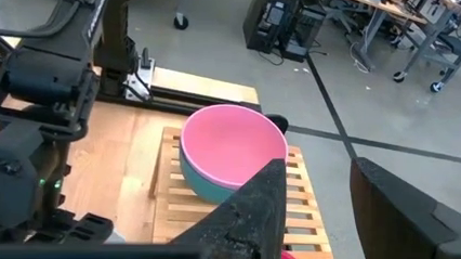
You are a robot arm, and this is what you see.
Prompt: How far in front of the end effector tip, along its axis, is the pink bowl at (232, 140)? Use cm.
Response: 39.0 cm

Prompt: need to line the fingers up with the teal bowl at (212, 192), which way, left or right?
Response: left

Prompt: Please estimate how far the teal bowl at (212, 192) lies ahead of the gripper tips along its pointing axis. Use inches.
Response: 11.4 in

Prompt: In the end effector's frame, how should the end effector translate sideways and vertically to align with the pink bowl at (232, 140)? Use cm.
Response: left by 9.0 cm; down by 17.2 cm

